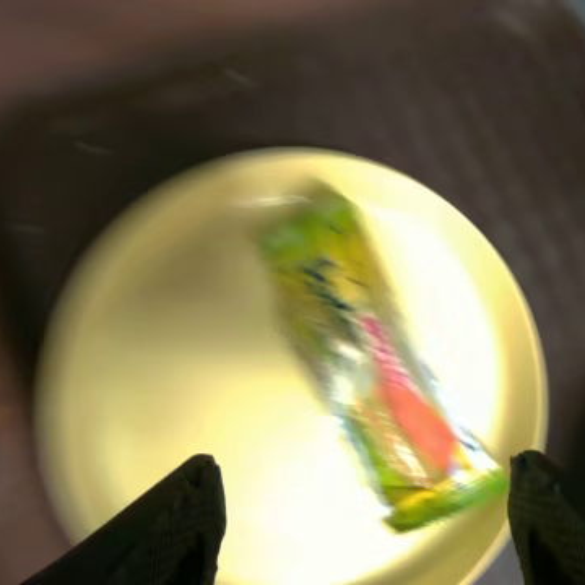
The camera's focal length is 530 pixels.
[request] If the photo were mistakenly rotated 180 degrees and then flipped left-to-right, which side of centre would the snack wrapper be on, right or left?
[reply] right
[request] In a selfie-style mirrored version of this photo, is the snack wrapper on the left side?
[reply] yes
